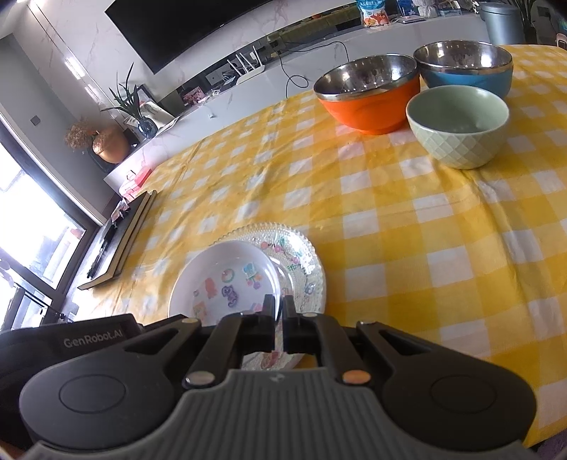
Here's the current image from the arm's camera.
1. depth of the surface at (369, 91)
Approx. 8.1 inches
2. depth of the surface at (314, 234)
Approx. 8.8 inches
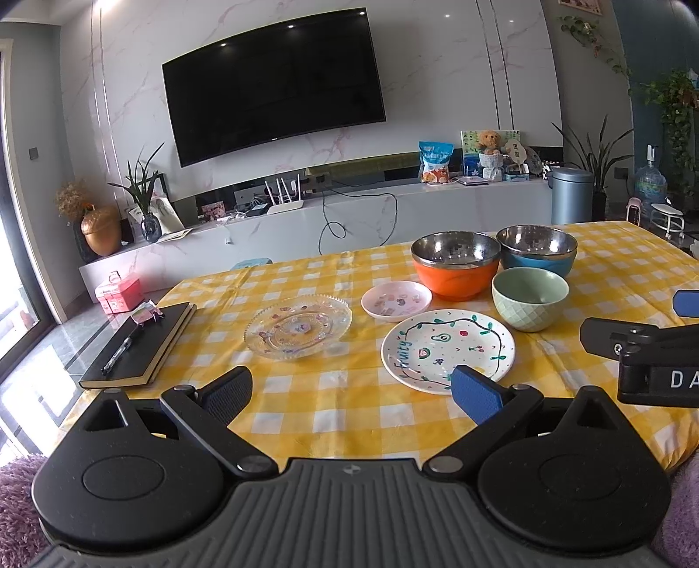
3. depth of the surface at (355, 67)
Approx. 53.8 inches
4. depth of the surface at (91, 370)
Approx. 13.8 inches
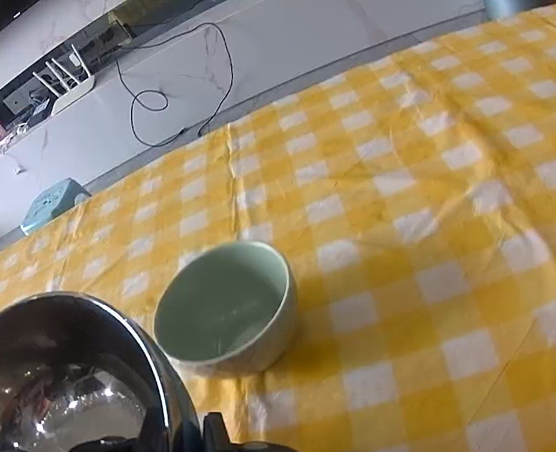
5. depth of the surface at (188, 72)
Approx. 56.9 inches
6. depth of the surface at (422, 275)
Approx. 11.6 inches
